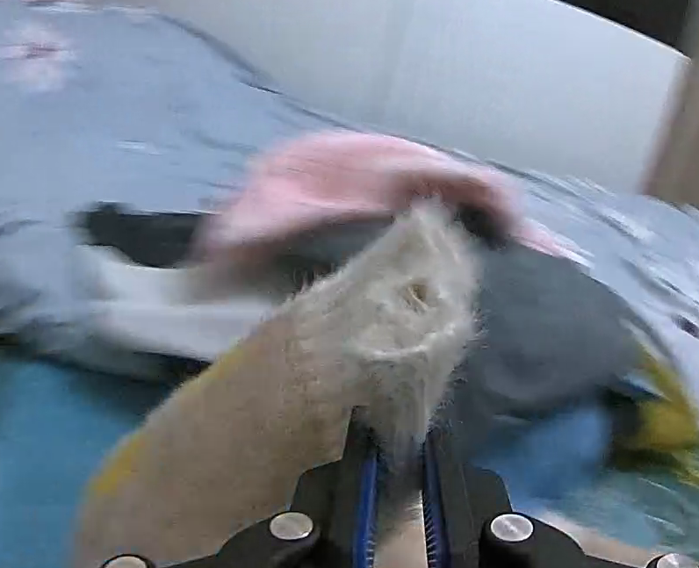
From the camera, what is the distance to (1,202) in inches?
17.75

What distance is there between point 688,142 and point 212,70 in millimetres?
3086

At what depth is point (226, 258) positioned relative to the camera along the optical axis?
15.93 inches

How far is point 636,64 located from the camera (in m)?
1.62

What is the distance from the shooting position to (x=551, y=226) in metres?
0.98

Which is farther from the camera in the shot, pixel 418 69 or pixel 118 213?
pixel 418 69

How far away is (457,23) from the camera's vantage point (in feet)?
5.13

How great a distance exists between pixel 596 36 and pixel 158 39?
140.3 centimetres

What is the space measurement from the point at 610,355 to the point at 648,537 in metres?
0.17

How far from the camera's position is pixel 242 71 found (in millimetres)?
1365

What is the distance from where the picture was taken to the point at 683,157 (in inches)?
116.76

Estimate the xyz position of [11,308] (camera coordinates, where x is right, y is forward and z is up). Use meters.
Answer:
(-0.295, 0.405, -0.022)

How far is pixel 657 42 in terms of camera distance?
1578 millimetres

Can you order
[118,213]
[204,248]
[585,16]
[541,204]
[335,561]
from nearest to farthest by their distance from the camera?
1. [335,561]
2. [204,248]
3. [118,213]
4. [541,204]
5. [585,16]

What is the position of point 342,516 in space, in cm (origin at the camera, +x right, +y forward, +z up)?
(-0.2, 7.8, -3.6)

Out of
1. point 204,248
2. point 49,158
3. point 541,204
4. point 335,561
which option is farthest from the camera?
point 541,204

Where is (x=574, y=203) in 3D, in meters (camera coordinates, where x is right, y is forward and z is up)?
(0.516, 1.159, 0.186)

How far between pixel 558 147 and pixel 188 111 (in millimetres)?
1299

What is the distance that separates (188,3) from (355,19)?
53.5 cm

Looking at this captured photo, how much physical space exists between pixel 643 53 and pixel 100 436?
77.75 inches

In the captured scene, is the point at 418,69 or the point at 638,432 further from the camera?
the point at 418,69

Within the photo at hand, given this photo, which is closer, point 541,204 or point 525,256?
point 525,256

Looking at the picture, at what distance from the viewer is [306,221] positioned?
39.5cm
